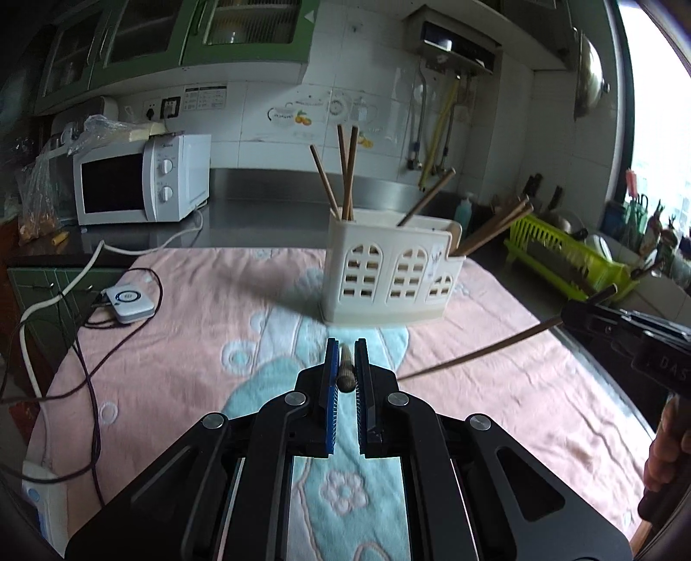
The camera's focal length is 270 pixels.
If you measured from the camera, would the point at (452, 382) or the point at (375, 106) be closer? The point at (452, 382).
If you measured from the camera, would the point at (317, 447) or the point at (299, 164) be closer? The point at (317, 447).
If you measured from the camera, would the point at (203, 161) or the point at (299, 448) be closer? The point at (299, 448).
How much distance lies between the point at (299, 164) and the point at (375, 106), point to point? Approx. 39.0 centimeters.
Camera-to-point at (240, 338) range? Approx. 29.7 centimeters.
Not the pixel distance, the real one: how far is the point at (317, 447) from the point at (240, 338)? Approx. 26.5 centimeters.
